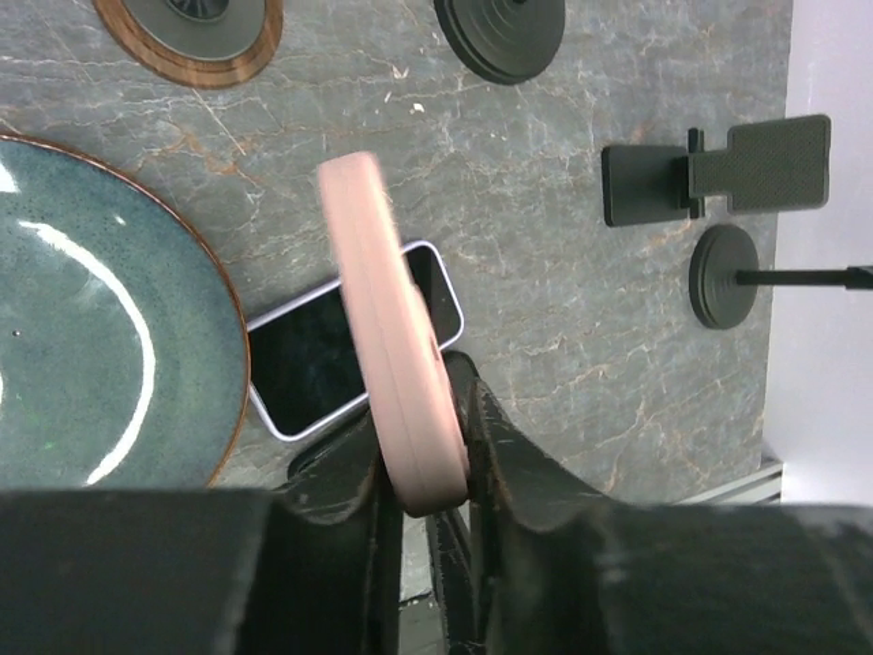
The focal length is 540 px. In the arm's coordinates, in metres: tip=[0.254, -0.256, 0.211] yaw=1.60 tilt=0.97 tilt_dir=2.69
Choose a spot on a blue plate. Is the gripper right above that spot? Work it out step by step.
Blue plate: pixel (126, 344)
Going straight down, the gripper lands at: (258, 348)
Error right in the image: about -0.066 m
Error up in the image: about 0.006 m
Image right, in the arm's axes = (cos(yaw), sin(yaw)) = (cos(1.60), sin(1.60)) = (-0.029, 1.000)
Image up, in the arm's axes = (-sin(yaw), cos(yaw)) = (-1.000, -0.029)
Move = error right * image right + error up * image up = -0.066 * (-0.029, 1.000) + 0.006 * (-1.000, -0.029) = (-0.004, -0.066) m
Target = tip + move = (0.254, -0.256) + (-0.004, -0.066) = (0.250, -0.322) m
Distance to move = sqrt((-0.004)^2 + (-0.066)^2) = 0.066 m
Lined up (within 0.02 m)? 0.066 >= 0.02, so no
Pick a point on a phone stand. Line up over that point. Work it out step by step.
Phone stand: pixel (771, 169)
Going straight down, the gripper lands at: (258, 348)
Error right in the image: about 0.355 m
Error up in the image: about 0.124 m
Image right, in the arm's axes = (cos(yaw), sin(yaw)) = (cos(1.60), sin(1.60)) = (-0.029, 1.000)
Image up, in the arm's axes = (-sin(yaw), cos(yaw)) = (-1.000, -0.029)
Move = error right * image right + error up * image up = 0.355 * (-0.029, 1.000) + 0.124 * (-1.000, -0.029) = (-0.134, 0.351) m
Target = tip + move = (0.254, -0.256) + (-0.134, 0.351) = (0.120, 0.095) m
Distance to move = sqrt((-0.134)^2 + 0.351^2) = 0.376 m
Lined up before the move (within 0.02 m)? 0.376 >= 0.02, so no
